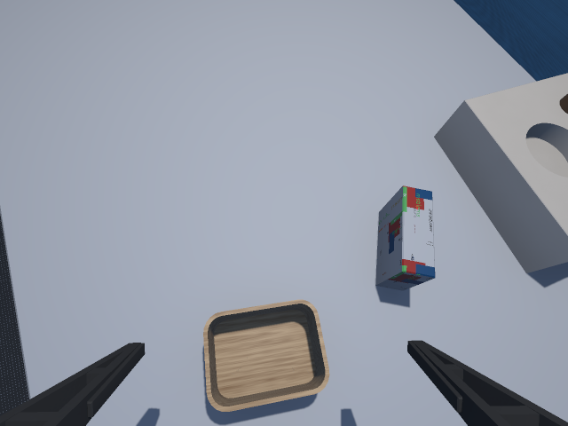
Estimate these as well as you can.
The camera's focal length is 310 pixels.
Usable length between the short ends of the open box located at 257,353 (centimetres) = 6.8
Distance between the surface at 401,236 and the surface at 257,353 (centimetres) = 13.0
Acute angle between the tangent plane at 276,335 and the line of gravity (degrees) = 90
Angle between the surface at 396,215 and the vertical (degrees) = 0
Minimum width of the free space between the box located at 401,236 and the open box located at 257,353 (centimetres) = 6.0
